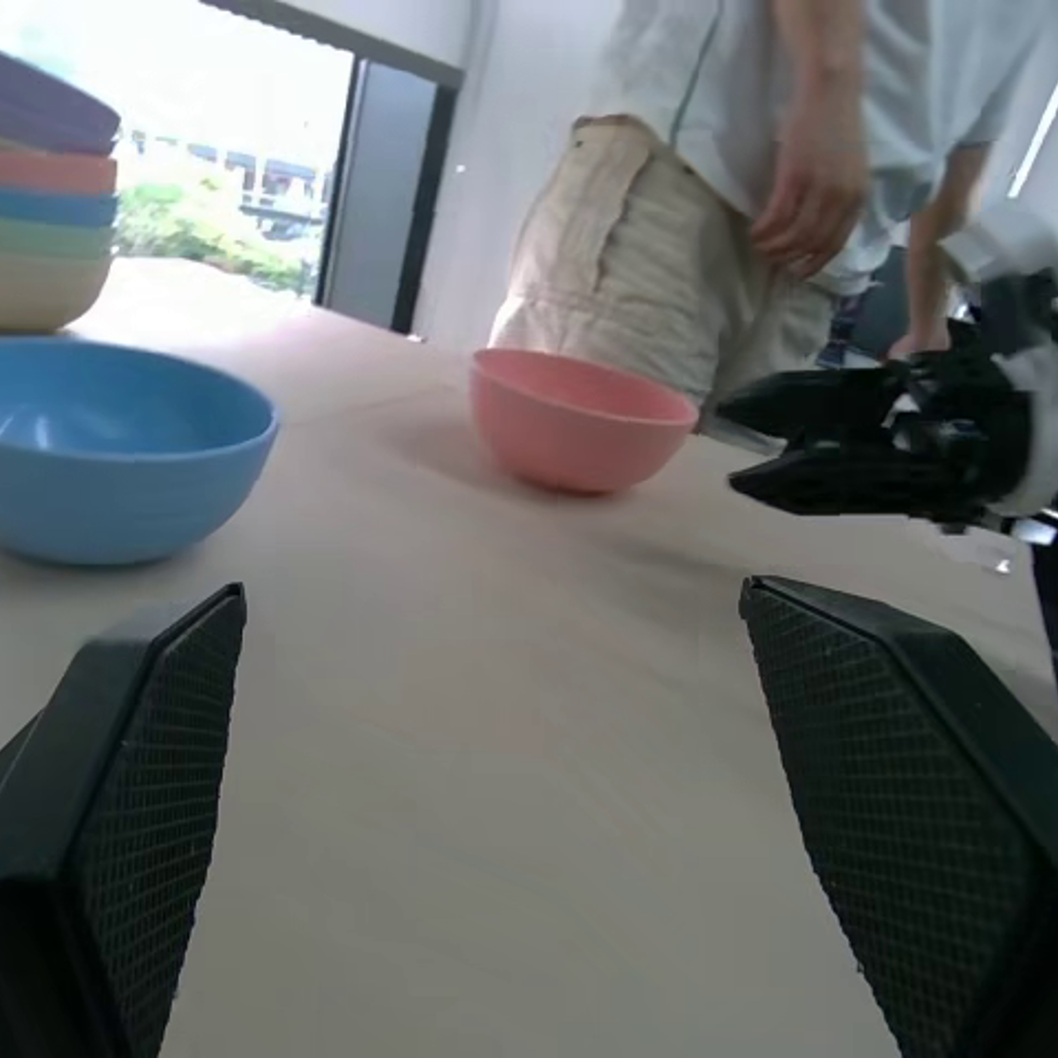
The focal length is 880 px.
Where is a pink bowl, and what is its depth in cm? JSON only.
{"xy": [571, 424], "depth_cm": 42.8}
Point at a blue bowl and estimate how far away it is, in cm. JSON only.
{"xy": [76, 210], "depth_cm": 52.6}
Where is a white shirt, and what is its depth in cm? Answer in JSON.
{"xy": [697, 67], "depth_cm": 83.7}
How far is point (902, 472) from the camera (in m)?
0.343
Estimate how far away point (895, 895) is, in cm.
7.3
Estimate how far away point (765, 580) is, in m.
0.102
